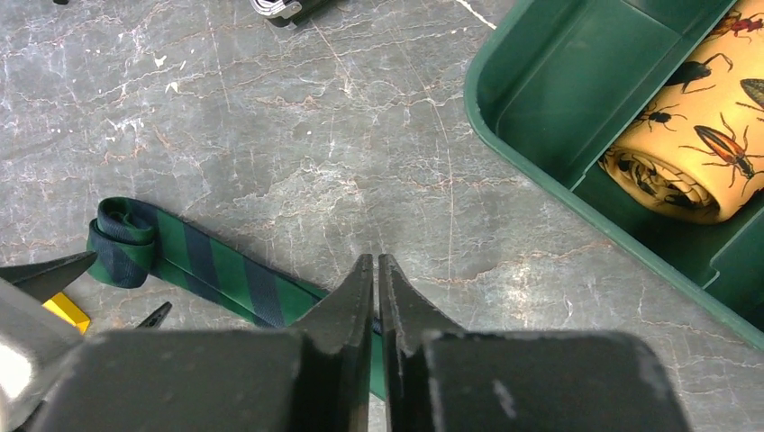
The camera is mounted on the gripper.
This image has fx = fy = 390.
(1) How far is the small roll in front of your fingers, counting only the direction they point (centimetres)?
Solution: 2.7
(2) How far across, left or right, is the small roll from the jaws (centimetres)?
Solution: 11.5 to the right
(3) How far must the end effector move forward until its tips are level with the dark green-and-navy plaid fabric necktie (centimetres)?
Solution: 8.2
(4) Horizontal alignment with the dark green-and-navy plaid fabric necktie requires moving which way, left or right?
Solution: left
